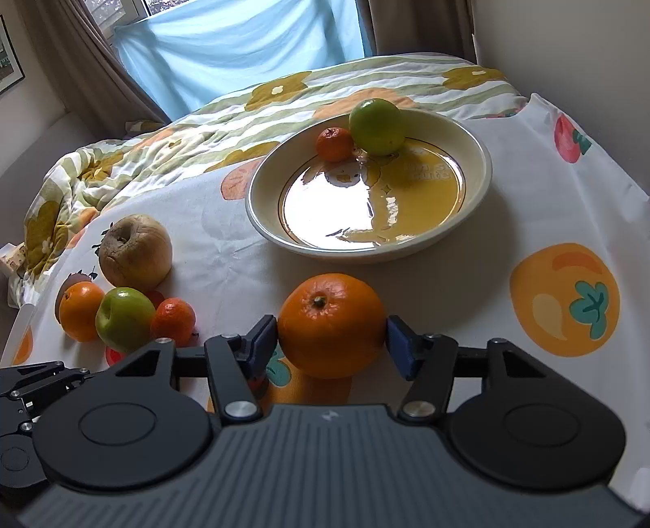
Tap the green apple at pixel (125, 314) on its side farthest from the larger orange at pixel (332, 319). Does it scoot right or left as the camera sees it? Right.
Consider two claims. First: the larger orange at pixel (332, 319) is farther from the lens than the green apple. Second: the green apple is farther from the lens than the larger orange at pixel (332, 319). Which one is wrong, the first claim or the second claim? The first claim.
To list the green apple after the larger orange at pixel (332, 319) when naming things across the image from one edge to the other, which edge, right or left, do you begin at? Right.
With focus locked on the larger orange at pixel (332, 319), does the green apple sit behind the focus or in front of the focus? Behind the focus.
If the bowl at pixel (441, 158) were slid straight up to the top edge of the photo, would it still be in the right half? Yes.
